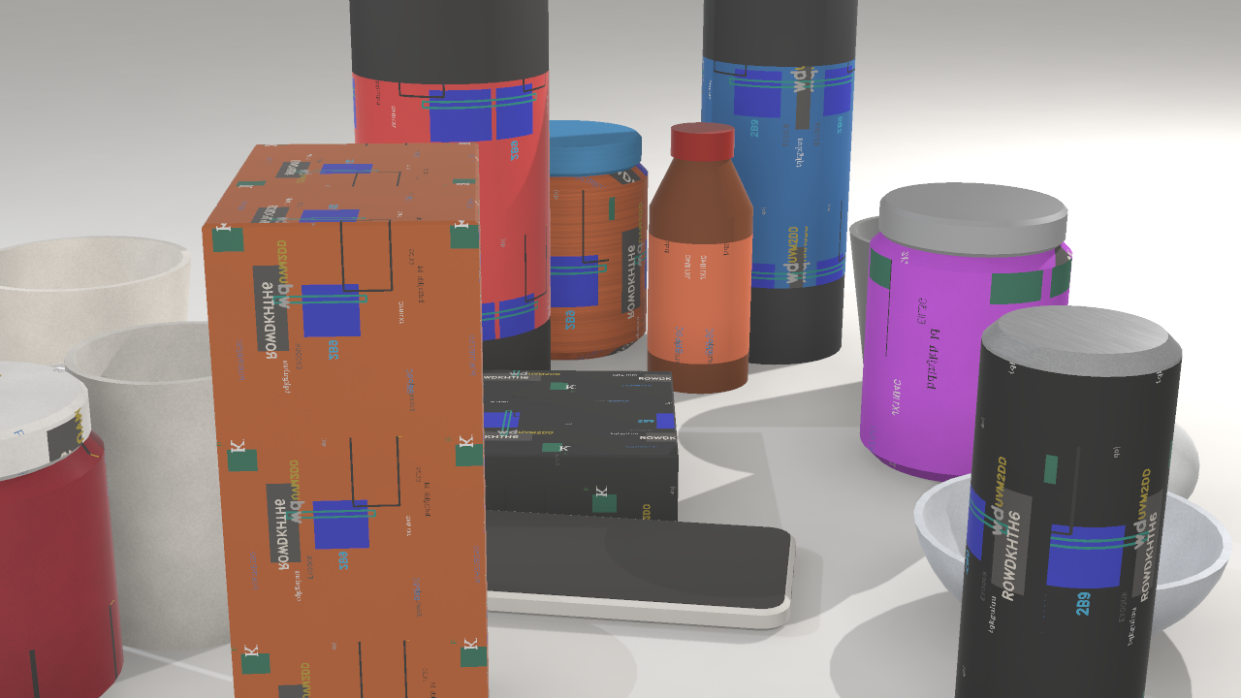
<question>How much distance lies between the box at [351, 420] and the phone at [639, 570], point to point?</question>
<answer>21.6 cm.</answer>
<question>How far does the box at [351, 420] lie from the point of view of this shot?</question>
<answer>41.6 cm.</answer>
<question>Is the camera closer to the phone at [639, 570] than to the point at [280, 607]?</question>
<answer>Nope.</answer>
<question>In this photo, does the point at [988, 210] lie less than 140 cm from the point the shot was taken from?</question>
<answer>Yep.</answer>
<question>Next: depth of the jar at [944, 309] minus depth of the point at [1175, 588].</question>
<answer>14.7 cm.</answer>
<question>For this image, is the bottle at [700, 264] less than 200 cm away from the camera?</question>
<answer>Yep.</answer>
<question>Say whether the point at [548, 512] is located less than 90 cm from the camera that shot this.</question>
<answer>Yep.</answer>
